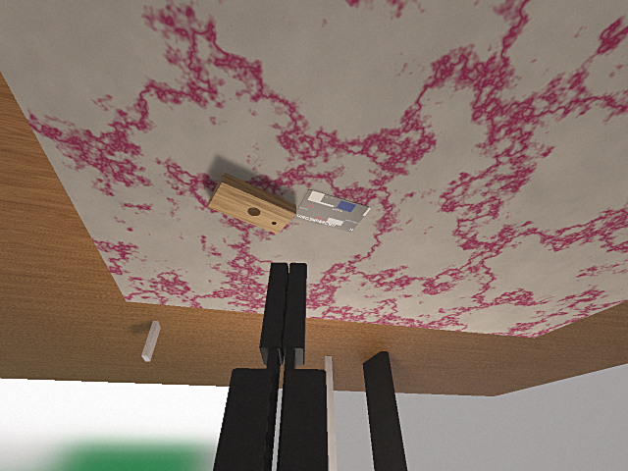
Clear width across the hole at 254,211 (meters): 0.016
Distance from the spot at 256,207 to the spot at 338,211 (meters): 0.103
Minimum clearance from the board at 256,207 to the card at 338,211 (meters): 0.004
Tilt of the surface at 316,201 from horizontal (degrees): 0
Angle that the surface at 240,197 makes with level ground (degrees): 0
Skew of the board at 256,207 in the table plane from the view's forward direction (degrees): 55
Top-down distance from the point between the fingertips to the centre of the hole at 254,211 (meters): 0.154
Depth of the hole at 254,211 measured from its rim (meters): 0.006
